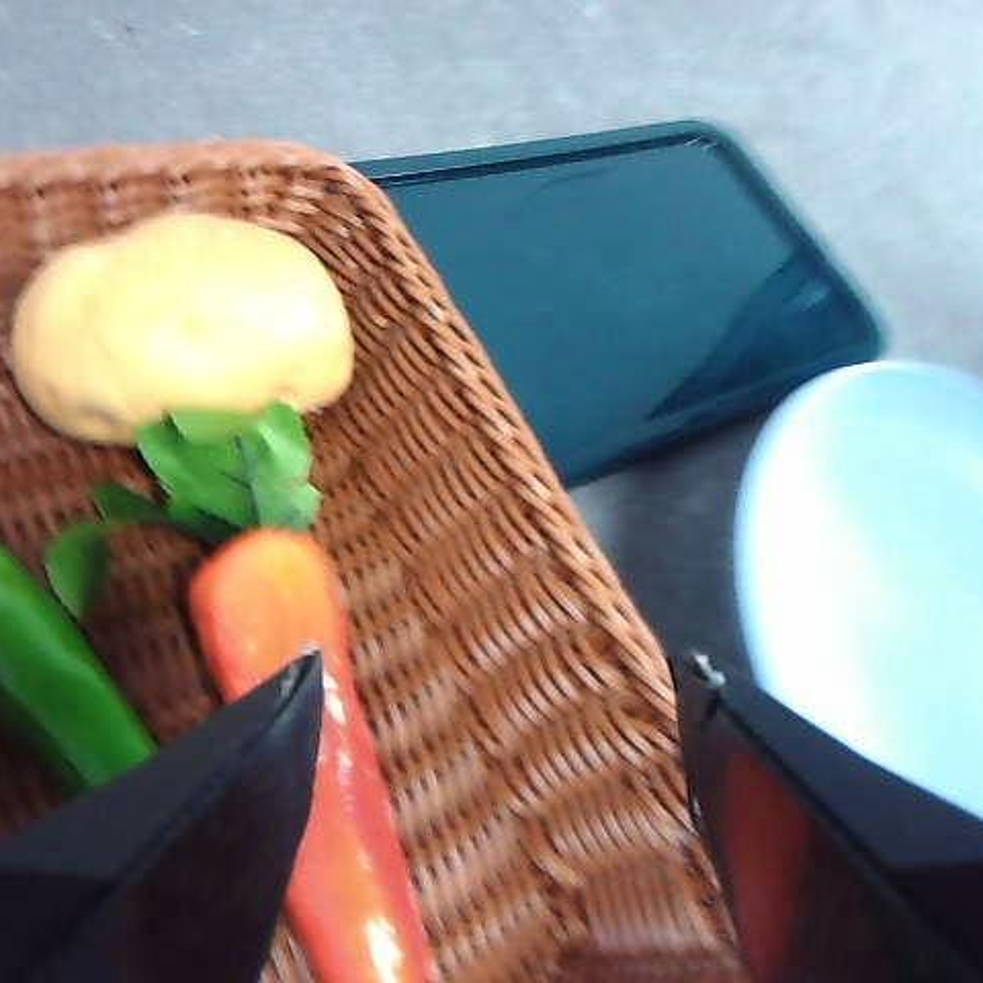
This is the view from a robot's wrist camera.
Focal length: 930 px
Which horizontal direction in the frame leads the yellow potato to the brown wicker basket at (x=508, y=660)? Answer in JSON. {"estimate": "right"}
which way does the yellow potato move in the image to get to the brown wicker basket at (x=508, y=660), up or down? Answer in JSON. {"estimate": "down"}
